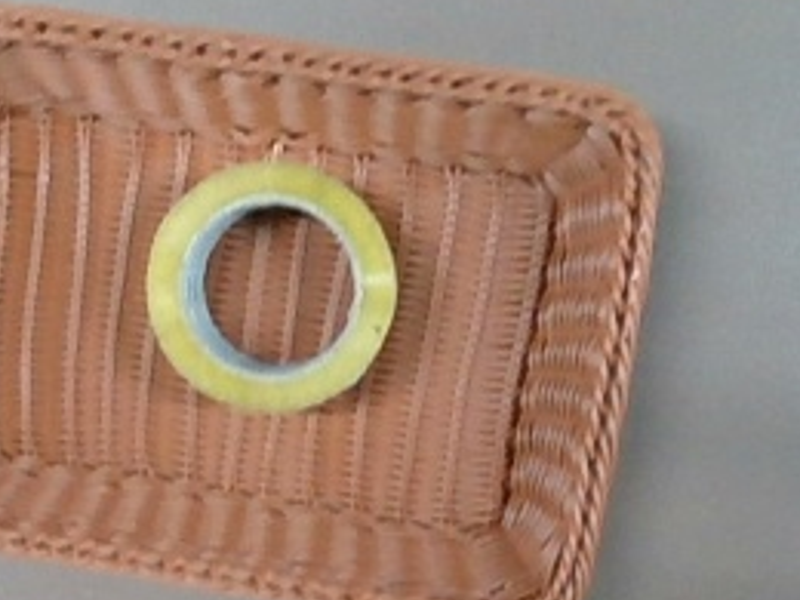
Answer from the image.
Q: Which is the smaller object in reality, the brown basket located at [29, 420] or the tape?
A: tape
Q: Which way along the image's horizontal axis does the brown basket located at [29, 420] need to go to meet the tape? Reply with left or right.
A: right
